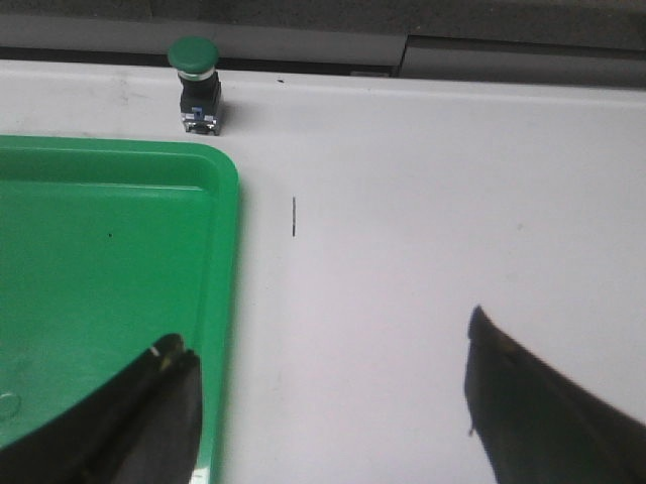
As viewed by the camera, the gripper fingers sit, relative to the green tray at (x=117, y=229), on the right.
The way the green tray at (x=117, y=229) must go, vertically in the frame, to land at the green button at (x=192, y=54) is up.
The sideways direction that takes the gripper away from the green button at (x=192, y=54) is right.
